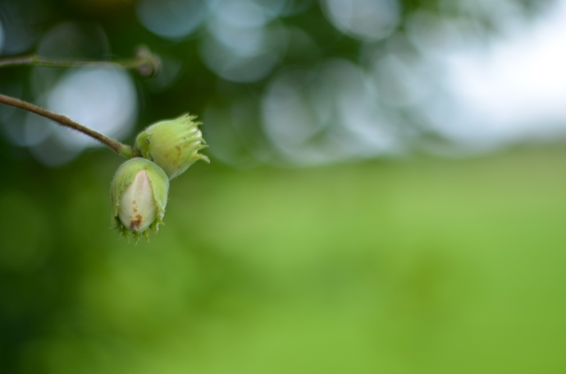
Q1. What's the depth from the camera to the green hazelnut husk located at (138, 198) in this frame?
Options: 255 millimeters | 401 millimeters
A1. 255 millimeters

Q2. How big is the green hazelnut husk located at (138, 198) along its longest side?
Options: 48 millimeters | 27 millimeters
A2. 27 millimeters

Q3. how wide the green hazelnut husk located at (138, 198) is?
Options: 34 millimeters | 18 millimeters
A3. 18 millimeters

